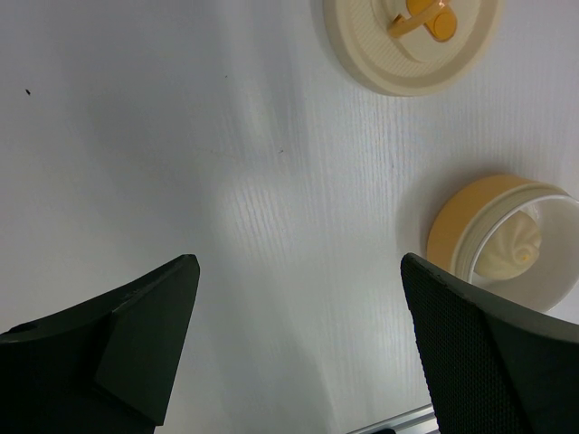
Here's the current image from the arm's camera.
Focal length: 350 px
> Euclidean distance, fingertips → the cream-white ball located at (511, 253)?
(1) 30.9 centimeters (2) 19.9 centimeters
2
